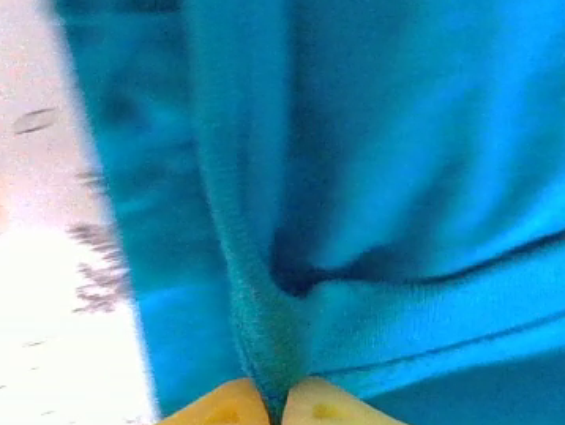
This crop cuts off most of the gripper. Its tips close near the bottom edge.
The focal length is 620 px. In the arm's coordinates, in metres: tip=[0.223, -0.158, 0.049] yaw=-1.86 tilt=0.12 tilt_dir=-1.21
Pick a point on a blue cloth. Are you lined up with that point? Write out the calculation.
Blue cloth: at (467, 48)
Going straight down, the gripper lands at: (273, 378)
Gap right in the image ≈ 0.038 m
Gap up in the image ≈ 0.049 m
Image right, in the arm's axes = (cos(yaw), sin(yaw)) = (cos(-1.86), sin(-1.86)) = (-0.285, -0.958)
Image up, in the arm's axes = (-sin(yaw), cos(yaw)) = (0.958, -0.285)
Move = gap right × image right + gap up × image up = 0.038 × (-0.285, -0.958) + 0.049 × (0.958, -0.285) = (0.036, -0.050) m
New position = tip + move = (0.223, -0.158) + (0.036, -0.050) = (0.259, -0.208) m
Length of the move = √(0.036² + (-0.050)²) = 0.062 m
Lined up (within 0.02 m)? 0.062 ≥ 0.02, so no
